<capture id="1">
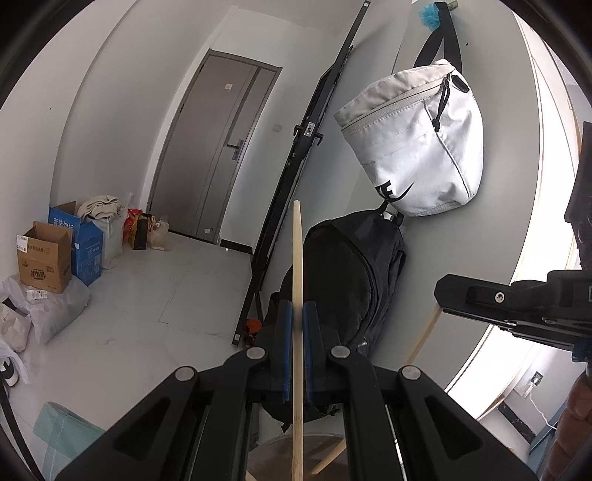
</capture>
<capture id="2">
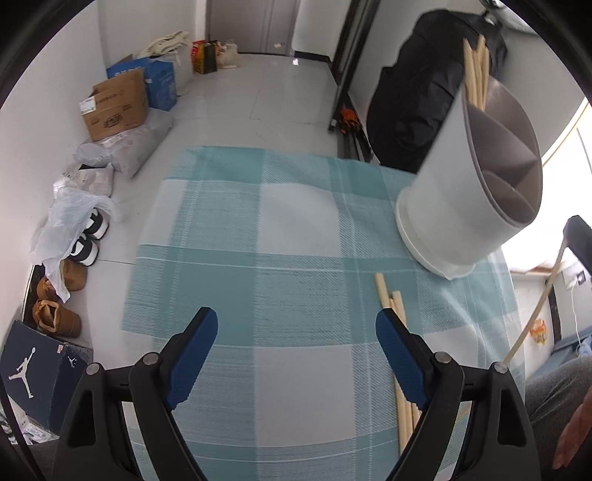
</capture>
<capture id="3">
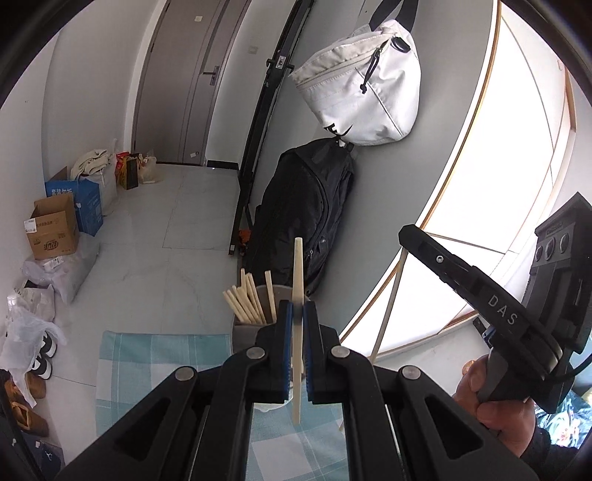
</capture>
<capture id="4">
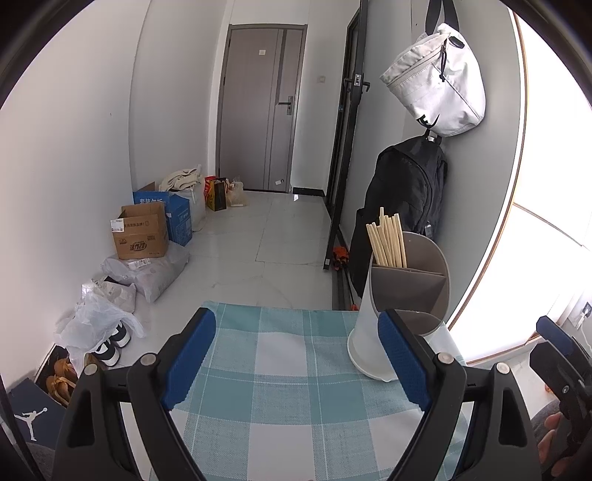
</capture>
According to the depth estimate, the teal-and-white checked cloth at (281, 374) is 27.2 cm from the camera.
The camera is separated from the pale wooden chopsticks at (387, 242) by 26.9 cm.
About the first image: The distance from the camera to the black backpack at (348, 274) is 32.9 cm.
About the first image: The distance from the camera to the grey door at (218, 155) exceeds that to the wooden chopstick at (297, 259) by 188.2 cm.
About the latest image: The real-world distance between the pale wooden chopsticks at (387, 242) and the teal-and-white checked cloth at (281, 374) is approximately 21.8 cm.
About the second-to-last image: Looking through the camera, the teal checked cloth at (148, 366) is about 28.4 cm away.
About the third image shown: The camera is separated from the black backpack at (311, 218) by 45.7 cm.
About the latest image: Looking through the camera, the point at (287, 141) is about 222.4 cm away.
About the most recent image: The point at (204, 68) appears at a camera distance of 150.0 cm.
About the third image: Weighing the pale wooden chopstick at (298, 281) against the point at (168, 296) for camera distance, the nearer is the pale wooden chopstick at (298, 281).
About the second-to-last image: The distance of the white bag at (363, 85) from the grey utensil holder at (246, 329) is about 37.3 cm.
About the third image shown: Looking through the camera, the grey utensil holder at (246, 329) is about 26.6 cm away.
